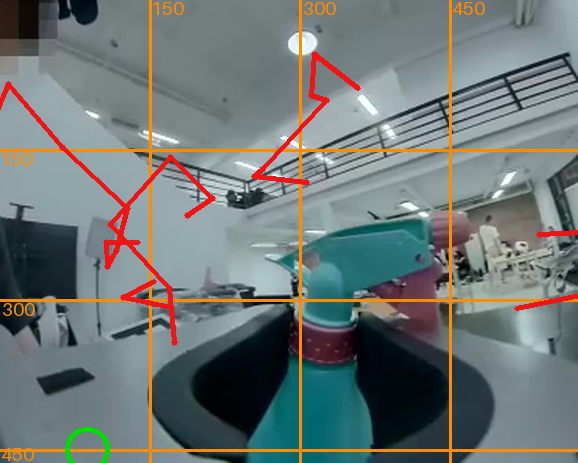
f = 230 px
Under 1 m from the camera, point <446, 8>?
No

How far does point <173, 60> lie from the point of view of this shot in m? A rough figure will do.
3.9 m from the camera.

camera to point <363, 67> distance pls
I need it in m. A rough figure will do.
Roughly 3.8 m from the viewpoint.

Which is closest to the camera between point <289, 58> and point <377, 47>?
Point <377, 47> sits closer.

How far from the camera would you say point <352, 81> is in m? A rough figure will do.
Somewhere near 3.9 m.

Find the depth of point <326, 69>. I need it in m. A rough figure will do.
Around 4.1 m.

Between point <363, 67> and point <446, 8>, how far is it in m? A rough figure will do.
approx 2.1 m

